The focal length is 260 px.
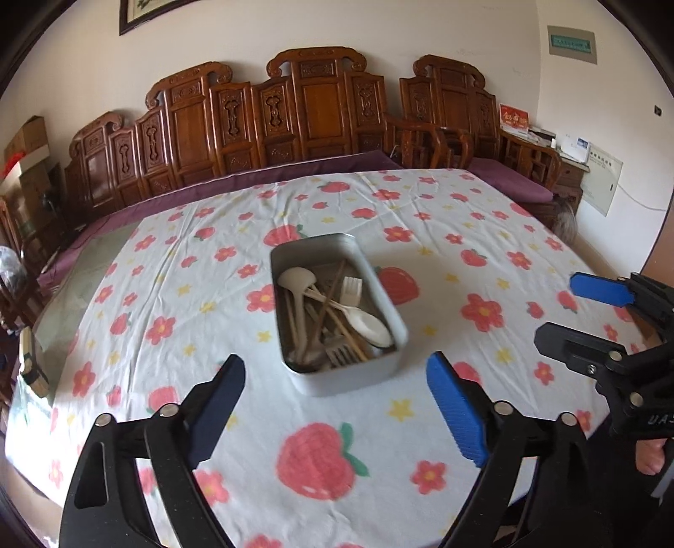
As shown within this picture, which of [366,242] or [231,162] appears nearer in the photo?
[366,242]

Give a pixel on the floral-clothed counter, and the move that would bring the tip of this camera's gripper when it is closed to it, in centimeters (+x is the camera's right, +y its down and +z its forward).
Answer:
(295, 484), offset (-3.6, 14.3, 5.1)

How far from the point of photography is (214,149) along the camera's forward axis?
109.1cm

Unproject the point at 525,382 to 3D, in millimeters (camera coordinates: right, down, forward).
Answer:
(225, 113, 232)

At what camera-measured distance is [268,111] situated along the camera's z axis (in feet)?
3.47

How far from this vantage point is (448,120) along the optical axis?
118.7 centimetres

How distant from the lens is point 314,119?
1.12 metres

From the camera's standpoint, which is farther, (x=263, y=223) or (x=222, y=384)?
(x=263, y=223)

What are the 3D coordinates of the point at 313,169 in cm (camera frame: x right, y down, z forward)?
(-10.3, -52.3, 107.3)

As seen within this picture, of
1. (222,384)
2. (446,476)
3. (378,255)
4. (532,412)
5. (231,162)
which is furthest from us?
(231,162)

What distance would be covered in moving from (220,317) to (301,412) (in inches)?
7.05

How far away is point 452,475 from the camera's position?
0.17 metres

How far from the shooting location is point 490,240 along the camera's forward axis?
443mm

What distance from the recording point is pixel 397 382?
0.26m

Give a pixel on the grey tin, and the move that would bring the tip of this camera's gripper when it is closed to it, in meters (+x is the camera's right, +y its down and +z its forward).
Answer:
(400,332), offset (0.065, 0.011, 0.124)

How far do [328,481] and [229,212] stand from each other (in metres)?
0.58

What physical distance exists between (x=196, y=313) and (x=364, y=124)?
1.26m

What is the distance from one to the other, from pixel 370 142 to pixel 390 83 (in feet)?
1.33

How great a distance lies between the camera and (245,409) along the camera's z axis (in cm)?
23.8
